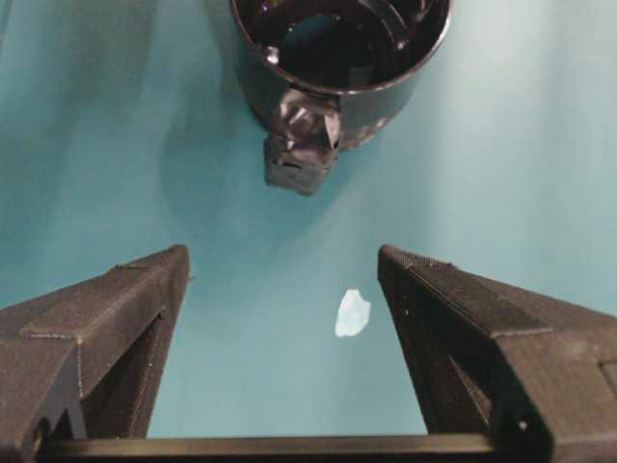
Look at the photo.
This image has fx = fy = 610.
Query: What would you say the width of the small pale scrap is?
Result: 12 mm
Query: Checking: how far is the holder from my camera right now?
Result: 202 mm
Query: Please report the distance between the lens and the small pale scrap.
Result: 237 mm
